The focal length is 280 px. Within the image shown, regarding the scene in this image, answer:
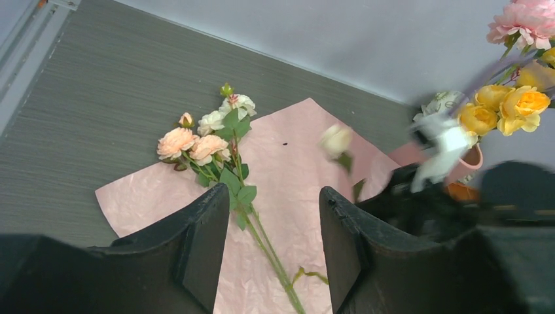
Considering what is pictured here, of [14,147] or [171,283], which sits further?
[14,147]

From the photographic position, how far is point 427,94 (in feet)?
3.085

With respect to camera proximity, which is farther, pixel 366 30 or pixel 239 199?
pixel 366 30

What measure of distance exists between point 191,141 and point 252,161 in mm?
144

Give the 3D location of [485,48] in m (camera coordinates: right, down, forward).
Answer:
(0.587, -0.310, 0.786)

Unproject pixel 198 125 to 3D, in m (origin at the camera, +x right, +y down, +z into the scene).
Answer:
(-0.162, -0.069, 0.584)

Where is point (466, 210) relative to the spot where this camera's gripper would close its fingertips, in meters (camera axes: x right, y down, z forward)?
(0.180, 0.031, 0.113)

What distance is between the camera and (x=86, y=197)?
1.449 ft

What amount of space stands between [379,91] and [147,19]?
2.272ft

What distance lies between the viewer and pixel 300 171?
641 millimetres

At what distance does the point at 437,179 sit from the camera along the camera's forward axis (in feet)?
0.962

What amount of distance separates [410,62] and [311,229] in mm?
589

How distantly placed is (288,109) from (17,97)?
527 mm

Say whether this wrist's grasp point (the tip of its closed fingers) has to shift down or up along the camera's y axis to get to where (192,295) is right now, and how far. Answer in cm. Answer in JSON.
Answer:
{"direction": "down", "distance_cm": 2.4}

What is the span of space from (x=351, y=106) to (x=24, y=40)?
761 mm

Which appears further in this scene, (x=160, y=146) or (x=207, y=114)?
(x=207, y=114)

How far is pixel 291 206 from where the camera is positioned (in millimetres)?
589

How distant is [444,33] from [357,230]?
33.74 inches

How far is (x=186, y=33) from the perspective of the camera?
27.08 inches

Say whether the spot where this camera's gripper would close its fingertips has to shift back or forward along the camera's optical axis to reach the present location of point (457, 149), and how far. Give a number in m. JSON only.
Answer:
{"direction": "forward", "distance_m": 0.119}

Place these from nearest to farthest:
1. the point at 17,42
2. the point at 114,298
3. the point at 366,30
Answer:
the point at 114,298, the point at 17,42, the point at 366,30

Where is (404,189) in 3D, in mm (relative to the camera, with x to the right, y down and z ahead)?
(131, 31, 289)

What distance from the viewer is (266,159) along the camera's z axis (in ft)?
2.020

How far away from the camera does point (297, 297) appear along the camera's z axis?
506 mm

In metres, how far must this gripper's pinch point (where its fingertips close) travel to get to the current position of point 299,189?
0.474

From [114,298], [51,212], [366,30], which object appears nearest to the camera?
[114,298]

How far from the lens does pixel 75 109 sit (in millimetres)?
496
